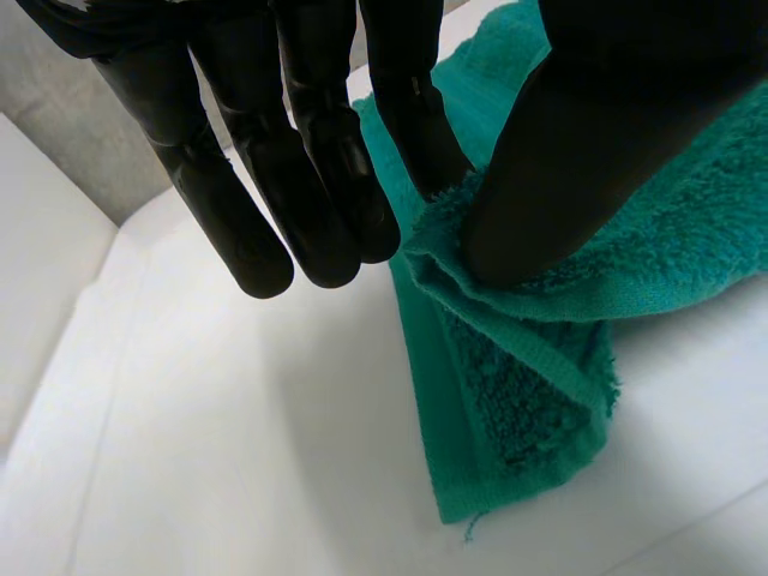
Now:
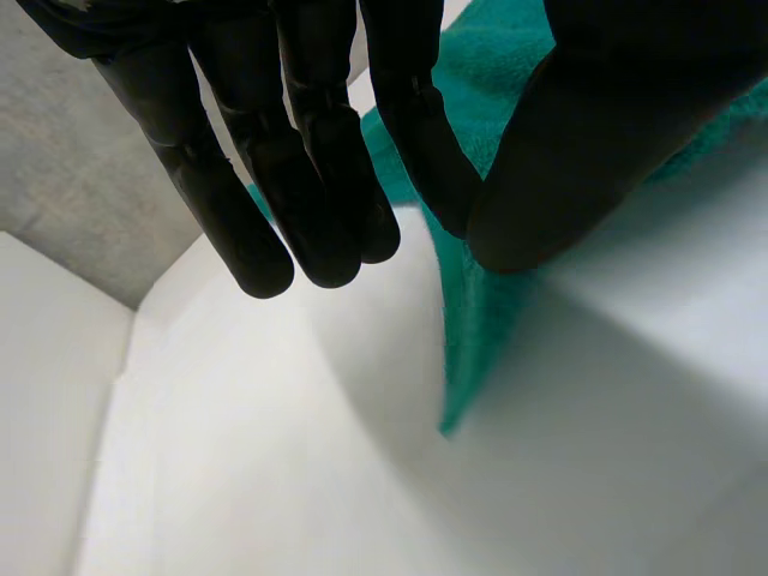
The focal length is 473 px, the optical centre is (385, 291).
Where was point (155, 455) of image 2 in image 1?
[110, 371]
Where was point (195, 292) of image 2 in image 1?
[186, 219]
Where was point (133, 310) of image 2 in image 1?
[117, 226]
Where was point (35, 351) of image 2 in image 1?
[5, 238]
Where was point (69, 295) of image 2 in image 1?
[53, 193]
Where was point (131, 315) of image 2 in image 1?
[114, 230]
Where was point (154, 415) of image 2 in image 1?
[117, 332]
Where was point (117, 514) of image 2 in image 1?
[56, 421]
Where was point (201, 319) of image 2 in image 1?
[187, 247]
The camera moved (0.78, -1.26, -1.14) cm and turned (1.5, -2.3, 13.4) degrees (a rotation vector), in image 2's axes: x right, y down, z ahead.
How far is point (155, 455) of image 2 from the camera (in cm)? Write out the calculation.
Same point in image 1: (110, 371)
Lens distortion: small
Corrected for the turn = (110, 371) rotated by (-1.5, 2.3, -13.4) degrees = (160, 440)
Shift in y = 440 − 455 = -15 px
Pixels from centre = 440 − 291 = 149 px
Depth = (focal length × move down − pixels from centre × move ahead) / shift = (473 × (-1.26) − 149 × (-1.14)) / (-15) = (-595.98 − (-169.86)) / (-15) = -426.12 / (-15) = 28.4 cm
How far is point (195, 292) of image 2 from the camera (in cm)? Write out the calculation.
Same point in image 1: (186, 219)
Lens distortion: small
Corrected for the turn = (186, 219) rotated by (-1.5, 2.3, -13.4) degrees = (199, 278)
Shift in y = 278 − 292 = -14 px
Pixels from centre = 278 − 291 = -13 px
Depth = (focal length × move down − pixels from centre × move ahead) / shift = (473 × (-1.26) − (-13) × (-1.14)) / (-14) = (-595.98 − 14.82) / (-14) = -610.8 / (-14) = 43.6 cm
